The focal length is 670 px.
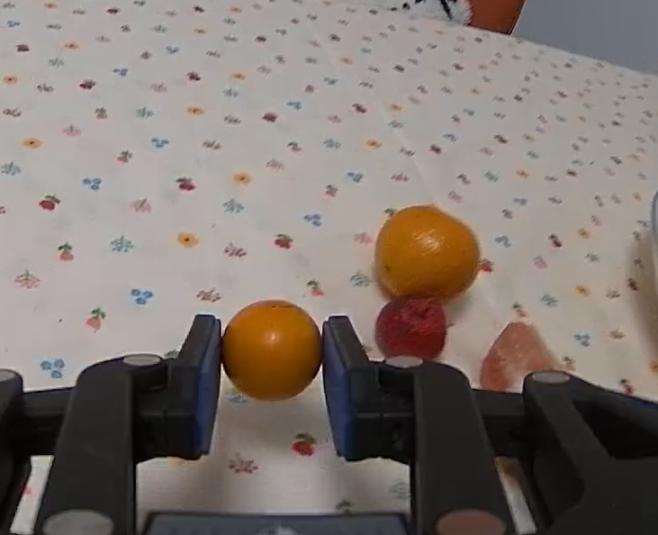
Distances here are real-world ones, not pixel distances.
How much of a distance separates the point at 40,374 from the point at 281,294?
0.290 ft

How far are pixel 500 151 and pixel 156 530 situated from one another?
1.093 feet

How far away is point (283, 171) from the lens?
285mm

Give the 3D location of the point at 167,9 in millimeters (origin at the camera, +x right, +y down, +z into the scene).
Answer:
(-95, -152, 368)

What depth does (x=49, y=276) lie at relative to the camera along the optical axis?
0.672 feet

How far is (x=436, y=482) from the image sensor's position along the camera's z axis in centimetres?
7.5

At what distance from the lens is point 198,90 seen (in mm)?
313

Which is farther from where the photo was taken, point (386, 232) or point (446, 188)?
point (446, 188)

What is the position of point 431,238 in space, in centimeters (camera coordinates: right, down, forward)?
(3.6, -1.0, 23.1)

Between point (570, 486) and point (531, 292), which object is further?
point (531, 292)

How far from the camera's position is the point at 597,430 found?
93 mm

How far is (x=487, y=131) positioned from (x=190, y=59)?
172 mm

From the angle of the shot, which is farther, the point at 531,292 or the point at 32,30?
the point at 32,30

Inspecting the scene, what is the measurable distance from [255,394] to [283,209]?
0.129m

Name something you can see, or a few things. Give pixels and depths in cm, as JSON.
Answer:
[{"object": "small orange", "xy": [272, 349], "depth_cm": 14.5}]

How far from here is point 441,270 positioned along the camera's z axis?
23.0cm

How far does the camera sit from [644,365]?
266 mm

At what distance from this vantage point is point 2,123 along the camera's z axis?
0.249 meters
